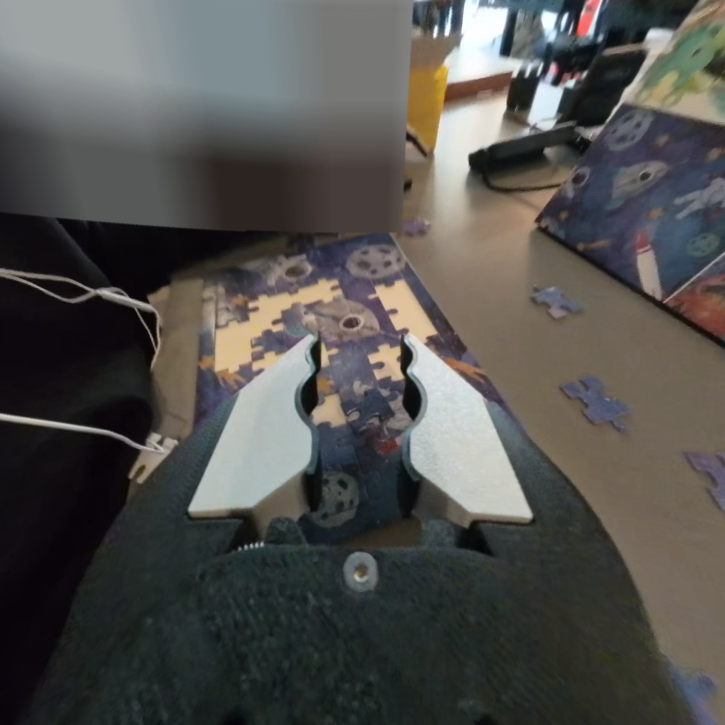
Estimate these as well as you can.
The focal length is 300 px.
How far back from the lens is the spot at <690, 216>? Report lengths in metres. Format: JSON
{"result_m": 0.232}
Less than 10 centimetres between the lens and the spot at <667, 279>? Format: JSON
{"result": false}
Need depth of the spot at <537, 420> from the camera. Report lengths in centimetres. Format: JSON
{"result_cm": 19.9}
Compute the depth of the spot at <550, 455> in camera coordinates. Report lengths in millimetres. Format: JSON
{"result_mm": 184}
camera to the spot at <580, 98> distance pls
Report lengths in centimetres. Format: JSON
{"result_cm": 46.8}
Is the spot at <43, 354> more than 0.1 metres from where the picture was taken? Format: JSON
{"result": true}
